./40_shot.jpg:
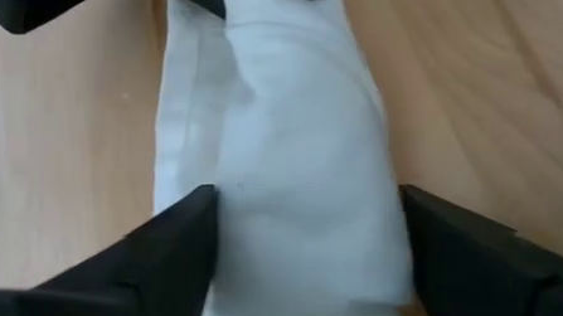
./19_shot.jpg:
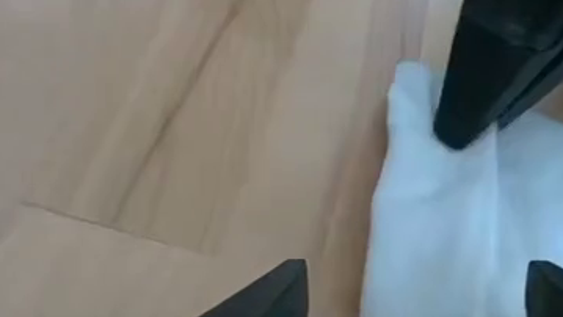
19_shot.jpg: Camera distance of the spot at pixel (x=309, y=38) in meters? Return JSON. {"estimate_m": 0.189}
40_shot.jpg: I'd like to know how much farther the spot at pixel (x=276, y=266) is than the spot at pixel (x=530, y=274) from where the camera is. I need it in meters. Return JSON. {"estimate_m": 0.037}
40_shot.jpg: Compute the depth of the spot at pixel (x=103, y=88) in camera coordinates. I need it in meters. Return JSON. {"estimate_m": 0.182}
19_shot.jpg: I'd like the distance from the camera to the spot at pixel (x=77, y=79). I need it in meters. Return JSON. {"estimate_m": 0.159}
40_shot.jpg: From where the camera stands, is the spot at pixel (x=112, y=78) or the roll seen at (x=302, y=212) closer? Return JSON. {"estimate": "roll seen at (x=302, y=212)"}
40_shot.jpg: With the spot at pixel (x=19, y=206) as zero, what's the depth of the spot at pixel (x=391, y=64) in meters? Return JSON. {"estimate_m": -0.069}
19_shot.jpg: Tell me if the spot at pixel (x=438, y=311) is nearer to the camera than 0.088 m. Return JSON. {"estimate": false}
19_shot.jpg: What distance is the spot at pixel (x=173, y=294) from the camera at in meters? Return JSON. {"estimate_m": 0.126}
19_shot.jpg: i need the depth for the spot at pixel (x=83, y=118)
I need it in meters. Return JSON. {"estimate_m": 0.152}
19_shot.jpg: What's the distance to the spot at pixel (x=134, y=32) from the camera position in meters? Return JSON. {"estimate_m": 0.175}
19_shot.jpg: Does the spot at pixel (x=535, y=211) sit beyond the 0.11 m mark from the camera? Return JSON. {"estimate": true}
